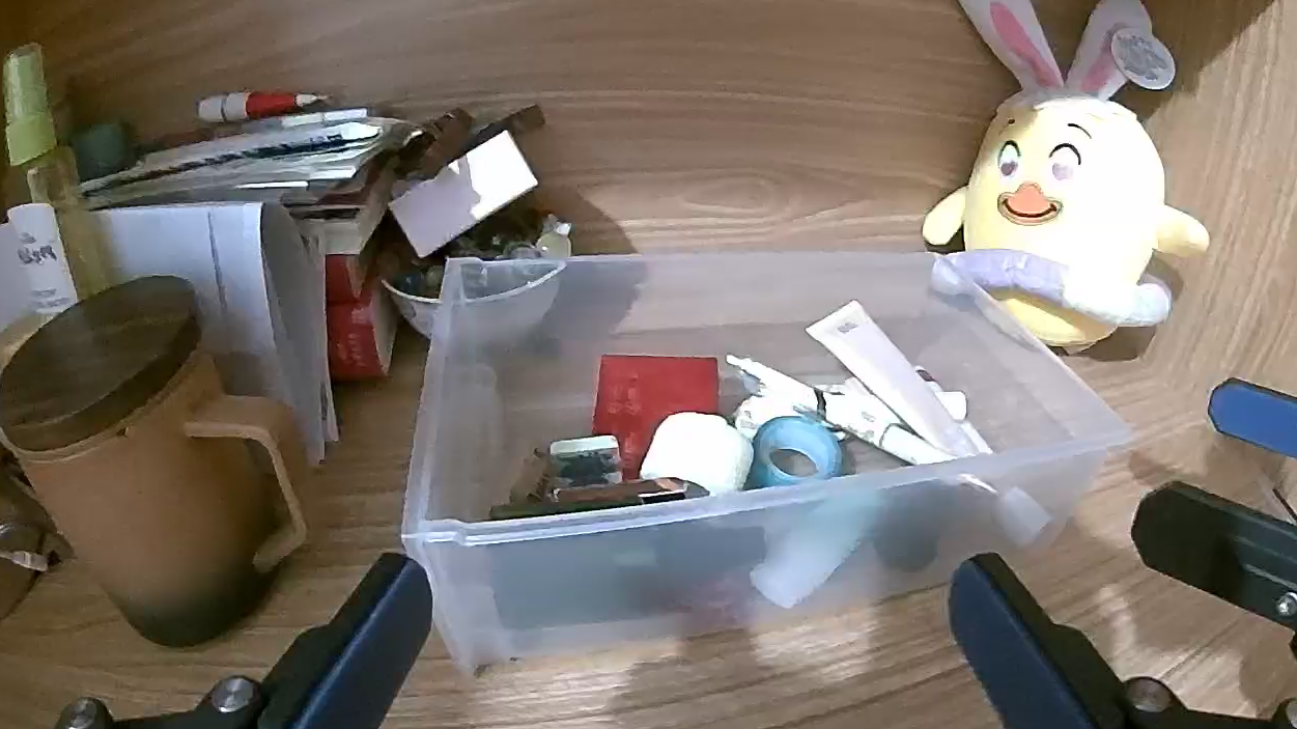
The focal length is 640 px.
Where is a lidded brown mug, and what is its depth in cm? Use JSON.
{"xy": [148, 478], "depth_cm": 13.8}
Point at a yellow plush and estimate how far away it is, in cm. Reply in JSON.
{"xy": [1066, 240], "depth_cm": 33.5}
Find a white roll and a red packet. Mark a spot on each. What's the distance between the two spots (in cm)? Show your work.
White roll: pixel (698, 452), depth ≈ 22.7 cm
Red packet: pixel (656, 390), depth ≈ 28.5 cm
Offset in the image plane ≈ 2.8 cm
Depth offset = 28.5 - 22.7 = 5.8 cm
Total distance = √(offset in the image plane² + depth offset²) = √(2.8² + 5.8²) = 6.4 cm
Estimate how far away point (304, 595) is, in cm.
20.6
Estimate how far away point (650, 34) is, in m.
0.342
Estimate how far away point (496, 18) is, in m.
0.310
